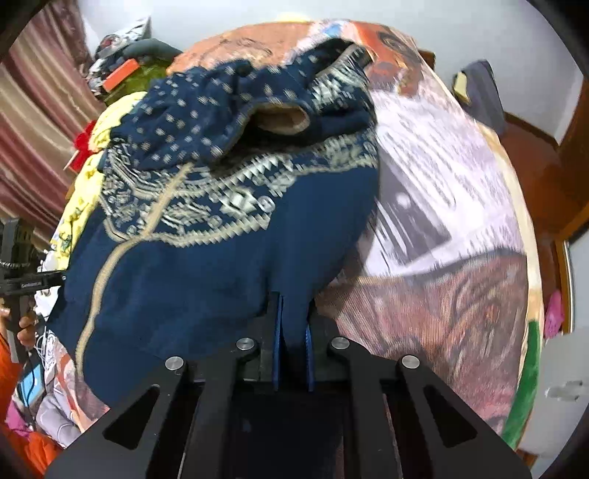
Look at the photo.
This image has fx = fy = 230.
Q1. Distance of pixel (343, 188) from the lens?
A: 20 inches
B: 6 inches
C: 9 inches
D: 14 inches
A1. B

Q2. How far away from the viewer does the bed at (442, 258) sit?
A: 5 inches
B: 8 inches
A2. A

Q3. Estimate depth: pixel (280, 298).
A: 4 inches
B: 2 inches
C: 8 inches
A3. A

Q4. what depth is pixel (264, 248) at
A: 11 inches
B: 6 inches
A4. B

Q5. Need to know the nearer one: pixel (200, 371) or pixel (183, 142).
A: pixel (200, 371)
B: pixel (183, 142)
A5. A

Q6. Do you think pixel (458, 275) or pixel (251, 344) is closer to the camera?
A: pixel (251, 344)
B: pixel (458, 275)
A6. A

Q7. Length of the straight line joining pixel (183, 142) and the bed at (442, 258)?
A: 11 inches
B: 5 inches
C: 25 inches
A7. A

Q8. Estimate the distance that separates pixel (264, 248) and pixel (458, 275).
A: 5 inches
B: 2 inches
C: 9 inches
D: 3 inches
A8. A

